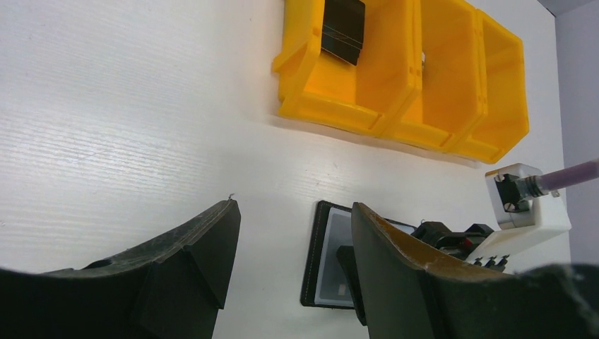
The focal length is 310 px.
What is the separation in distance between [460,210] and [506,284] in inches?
18.01

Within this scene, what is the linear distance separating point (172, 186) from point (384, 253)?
0.205 m

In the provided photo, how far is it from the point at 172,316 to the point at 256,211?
203 millimetres

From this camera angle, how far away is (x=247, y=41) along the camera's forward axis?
0.294m

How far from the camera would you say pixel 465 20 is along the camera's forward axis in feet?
1.234

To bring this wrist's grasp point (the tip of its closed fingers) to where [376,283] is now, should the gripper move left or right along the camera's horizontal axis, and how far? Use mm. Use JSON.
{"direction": "right", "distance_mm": 28}

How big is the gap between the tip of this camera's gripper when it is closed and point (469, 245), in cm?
13.4

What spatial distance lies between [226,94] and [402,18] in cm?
19.3

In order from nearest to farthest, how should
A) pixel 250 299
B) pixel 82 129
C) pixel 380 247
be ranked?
1. pixel 380 247
2. pixel 82 129
3. pixel 250 299

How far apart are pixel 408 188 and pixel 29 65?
38.3 centimetres

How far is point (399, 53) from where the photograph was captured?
0.306 m

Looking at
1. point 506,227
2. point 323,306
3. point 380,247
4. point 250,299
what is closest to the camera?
point 380,247

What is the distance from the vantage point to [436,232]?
0.668ft

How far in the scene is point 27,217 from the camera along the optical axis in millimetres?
198

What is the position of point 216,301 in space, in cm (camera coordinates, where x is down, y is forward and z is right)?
(4.8, 11.4, -3.2)

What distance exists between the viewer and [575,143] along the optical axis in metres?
0.680

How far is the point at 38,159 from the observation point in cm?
20.3

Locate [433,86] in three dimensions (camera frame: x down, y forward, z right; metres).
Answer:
(-0.116, 0.409, 0.174)

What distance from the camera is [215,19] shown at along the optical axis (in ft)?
0.916

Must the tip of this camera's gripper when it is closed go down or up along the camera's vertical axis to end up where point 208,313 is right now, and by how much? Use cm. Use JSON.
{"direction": "down", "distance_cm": 3.2}

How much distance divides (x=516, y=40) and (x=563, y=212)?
1.130 feet

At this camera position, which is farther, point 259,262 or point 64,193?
point 259,262

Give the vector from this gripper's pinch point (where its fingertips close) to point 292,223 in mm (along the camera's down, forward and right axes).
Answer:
(33, 150, -7)

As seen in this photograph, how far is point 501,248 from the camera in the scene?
204 millimetres

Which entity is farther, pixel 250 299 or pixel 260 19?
pixel 260 19

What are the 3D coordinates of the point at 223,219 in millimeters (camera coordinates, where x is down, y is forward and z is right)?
(19, 122, -32)

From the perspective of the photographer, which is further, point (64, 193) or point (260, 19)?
point (260, 19)
